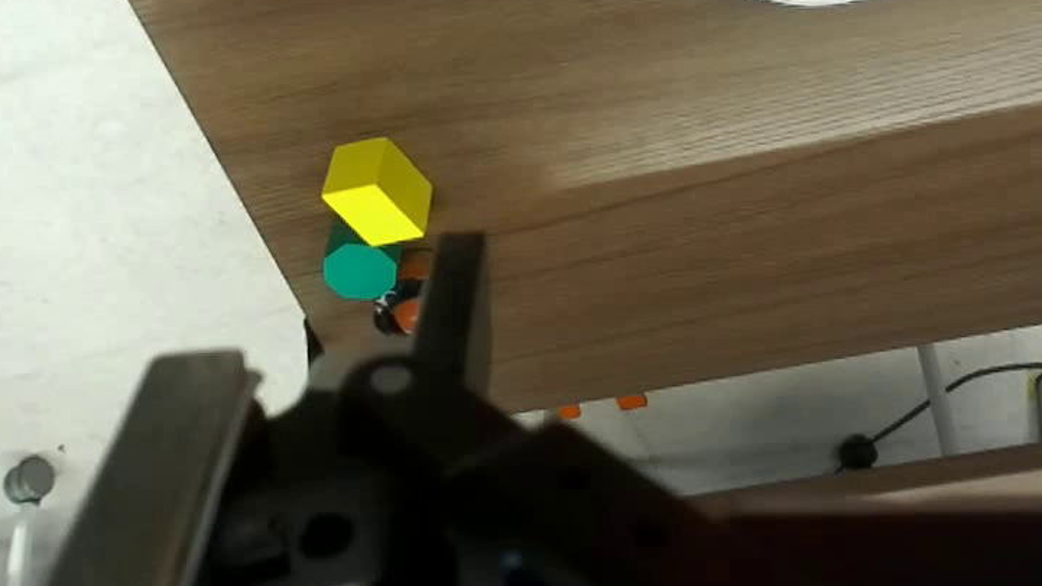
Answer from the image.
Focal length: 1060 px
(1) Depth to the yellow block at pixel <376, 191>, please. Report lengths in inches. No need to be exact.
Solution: Approximately 20 in
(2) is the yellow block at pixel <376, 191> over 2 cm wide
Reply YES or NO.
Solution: YES
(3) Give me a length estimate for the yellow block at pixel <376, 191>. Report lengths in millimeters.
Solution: Approximately 62 mm
